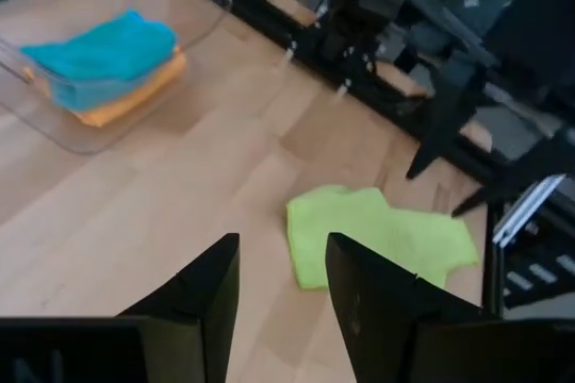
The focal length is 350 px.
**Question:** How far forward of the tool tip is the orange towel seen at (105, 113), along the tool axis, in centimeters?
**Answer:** That'd be 27.3cm.

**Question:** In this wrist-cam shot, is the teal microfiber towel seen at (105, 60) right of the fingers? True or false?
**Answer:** false

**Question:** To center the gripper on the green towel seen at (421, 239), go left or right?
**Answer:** My answer: right.

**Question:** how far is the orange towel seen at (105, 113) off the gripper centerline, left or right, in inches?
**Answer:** 6.4in left to line up with the orange towel seen at (105, 113).

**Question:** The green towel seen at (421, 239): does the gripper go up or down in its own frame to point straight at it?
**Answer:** In the gripper frame, pointing straight at the green towel seen at (421, 239) requires the gripper to move down.

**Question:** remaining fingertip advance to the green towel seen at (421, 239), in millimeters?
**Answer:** Estimated 294mm.

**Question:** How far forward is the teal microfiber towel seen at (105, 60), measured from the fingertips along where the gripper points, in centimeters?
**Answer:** Around 29.3cm to go.

